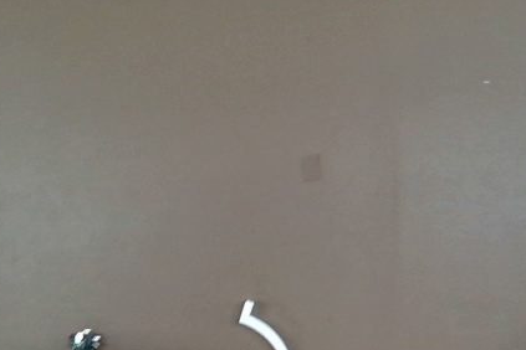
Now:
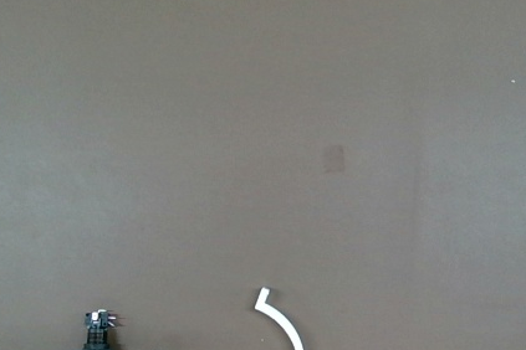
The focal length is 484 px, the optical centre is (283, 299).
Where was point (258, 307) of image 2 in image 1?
[242, 320]
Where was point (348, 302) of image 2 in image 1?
[334, 310]
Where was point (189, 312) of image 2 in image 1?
[174, 328]
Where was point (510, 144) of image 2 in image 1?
[487, 145]
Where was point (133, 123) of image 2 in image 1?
[108, 141]
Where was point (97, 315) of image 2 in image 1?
[82, 336]
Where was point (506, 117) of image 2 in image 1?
[482, 118]
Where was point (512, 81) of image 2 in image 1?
[486, 82]
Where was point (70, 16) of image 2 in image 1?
[39, 38]
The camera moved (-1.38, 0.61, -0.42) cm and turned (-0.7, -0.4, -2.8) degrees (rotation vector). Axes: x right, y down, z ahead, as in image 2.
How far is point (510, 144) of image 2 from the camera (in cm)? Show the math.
Match in image 1: (487, 145)
Lens distortion: small
Corrected for the turn = (487, 145) rotated by (0.7, 0.4, 2.8) degrees = (499, 148)
Parallax in x = 499 - 510 = -11 px
Pixels from centre = 499 - 283 = 216 px
Depth = (focal length * move right - pixels from centre * move ahead) / parallax = (484 * (-1.38) - 216 * (-0.42)) / (-11) = (-667.92 - (-90.72)) / (-11) = -577.2 / (-11) = 52.5 cm
